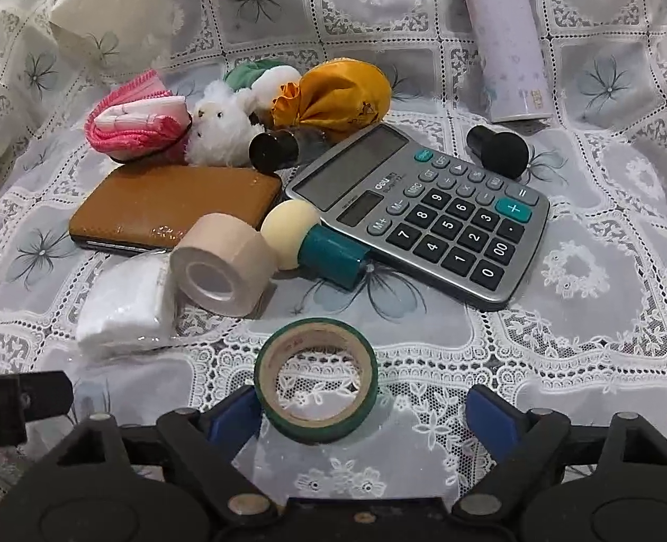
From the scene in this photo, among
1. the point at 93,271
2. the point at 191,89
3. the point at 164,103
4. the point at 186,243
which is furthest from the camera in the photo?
the point at 191,89

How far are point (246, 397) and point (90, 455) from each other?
0.061 metres

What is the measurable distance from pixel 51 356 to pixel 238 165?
184mm

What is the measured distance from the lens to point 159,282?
0.177 metres

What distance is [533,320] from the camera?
175 millimetres

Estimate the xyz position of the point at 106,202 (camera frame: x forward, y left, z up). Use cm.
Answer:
(24.7, 16.2, 5.0)

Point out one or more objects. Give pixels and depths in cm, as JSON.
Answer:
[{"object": "grey calculator", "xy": [425, 211], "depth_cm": 22.6}, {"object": "beige tape roll", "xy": [218, 263], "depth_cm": 17.1}, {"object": "green tape roll", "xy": [327, 425], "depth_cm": 13.7}, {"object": "brown wallet", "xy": [172, 206], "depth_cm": 23.6}, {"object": "lilac flask", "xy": [507, 51], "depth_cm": 29.4}, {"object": "teal-handled sponge", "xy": [327, 255], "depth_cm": 19.7}]

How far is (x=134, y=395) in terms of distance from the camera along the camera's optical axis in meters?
0.160

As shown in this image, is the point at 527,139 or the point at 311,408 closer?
the point at 311,408

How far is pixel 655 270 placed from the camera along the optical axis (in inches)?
7.24

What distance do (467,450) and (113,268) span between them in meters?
0.193

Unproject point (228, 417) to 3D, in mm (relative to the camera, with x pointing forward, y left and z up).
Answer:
(111, 32, -43)

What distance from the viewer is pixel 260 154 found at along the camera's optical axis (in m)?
0.244

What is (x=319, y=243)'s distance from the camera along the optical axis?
19.8cm

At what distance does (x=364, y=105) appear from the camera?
0.887ft

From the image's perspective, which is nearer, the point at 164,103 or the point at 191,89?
the point at 164,103

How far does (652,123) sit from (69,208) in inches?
20.34

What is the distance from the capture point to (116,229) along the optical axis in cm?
22.8
